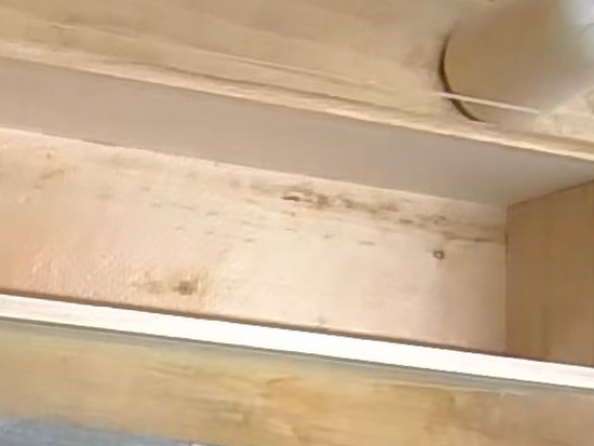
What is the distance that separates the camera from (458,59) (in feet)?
1.426

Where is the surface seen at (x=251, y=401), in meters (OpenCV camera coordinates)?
(-0.023, 0.084, 0.382)

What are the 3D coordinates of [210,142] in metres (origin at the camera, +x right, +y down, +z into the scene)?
(-0.043, -0.039, 0.388)

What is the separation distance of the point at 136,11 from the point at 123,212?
0.355ft

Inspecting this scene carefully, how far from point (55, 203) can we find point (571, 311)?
23.3 centimetres

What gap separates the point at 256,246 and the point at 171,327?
0.055m

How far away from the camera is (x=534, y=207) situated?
0.415 m

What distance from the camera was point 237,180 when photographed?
388mm

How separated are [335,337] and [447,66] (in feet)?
0.512

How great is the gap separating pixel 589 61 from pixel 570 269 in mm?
92

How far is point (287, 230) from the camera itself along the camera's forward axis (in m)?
0.390

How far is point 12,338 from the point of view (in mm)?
343

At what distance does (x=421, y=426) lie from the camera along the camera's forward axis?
1.349ft

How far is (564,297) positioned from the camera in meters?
0.385

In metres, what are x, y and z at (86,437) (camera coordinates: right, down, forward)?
(-0.096, 0.099, 0.359)

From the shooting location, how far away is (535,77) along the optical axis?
39.8cm

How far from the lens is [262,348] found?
381mm

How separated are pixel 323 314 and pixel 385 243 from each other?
49mm
